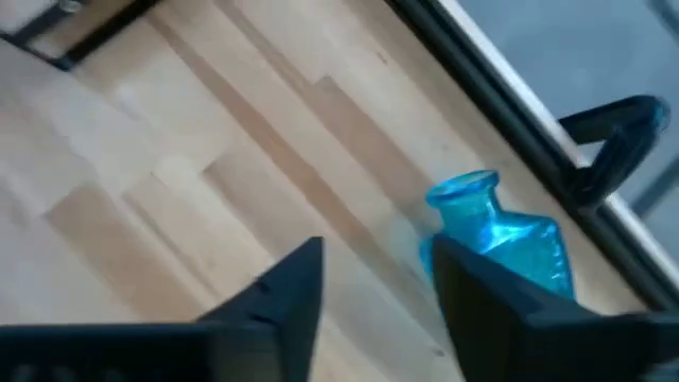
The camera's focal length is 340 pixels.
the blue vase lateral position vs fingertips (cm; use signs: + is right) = 8.0
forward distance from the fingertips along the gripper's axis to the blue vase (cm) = 6.8
